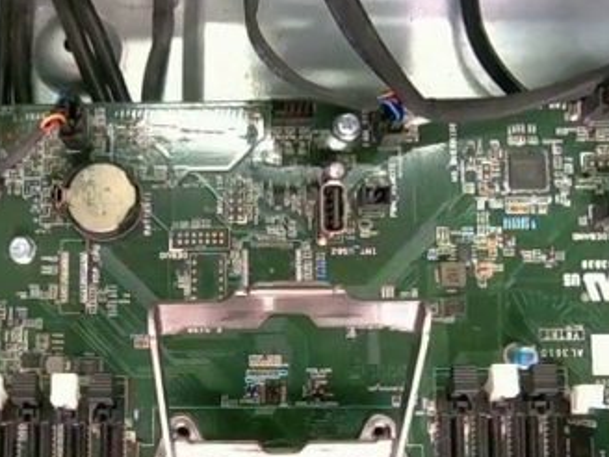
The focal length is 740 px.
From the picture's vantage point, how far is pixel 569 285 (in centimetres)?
21.6

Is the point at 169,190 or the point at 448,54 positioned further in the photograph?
the point at 448,54

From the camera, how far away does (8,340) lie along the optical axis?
20.2 cm

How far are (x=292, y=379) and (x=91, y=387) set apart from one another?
56mm

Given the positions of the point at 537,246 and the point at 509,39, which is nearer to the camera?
the point at 537,246

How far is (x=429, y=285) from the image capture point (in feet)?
0.701

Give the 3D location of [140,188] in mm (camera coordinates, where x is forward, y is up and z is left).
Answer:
(212, 12, 48)

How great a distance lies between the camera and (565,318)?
21.4 centimetres

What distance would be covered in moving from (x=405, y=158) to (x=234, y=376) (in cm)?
8.0

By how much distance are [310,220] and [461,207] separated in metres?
0.044

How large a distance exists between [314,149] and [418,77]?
0.149 ft

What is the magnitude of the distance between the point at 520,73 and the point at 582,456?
0.118 meters

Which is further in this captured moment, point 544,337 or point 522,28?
point 522,28

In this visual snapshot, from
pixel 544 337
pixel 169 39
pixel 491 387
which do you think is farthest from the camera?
pixel 169 39

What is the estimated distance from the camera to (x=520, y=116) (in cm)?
22.6

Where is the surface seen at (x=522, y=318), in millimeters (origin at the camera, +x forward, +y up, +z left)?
(214, -26, -61)

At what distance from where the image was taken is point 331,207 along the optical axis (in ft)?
0.673

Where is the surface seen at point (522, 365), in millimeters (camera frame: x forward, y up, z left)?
(202, -37, -58)

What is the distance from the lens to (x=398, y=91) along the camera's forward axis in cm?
19.5

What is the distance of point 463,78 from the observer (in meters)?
0.240

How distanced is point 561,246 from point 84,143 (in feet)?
0.462

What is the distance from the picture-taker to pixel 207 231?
0.212m

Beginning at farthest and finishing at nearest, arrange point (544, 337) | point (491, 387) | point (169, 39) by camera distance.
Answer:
point (169, 39), point (544, 337), point (491, 387)
